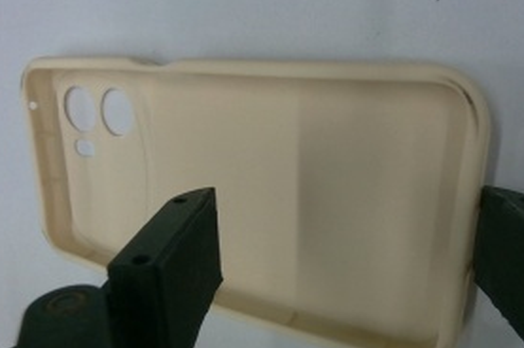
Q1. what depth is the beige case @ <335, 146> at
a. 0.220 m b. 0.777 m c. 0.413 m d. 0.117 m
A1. d

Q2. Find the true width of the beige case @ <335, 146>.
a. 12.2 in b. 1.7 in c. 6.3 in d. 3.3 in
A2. d

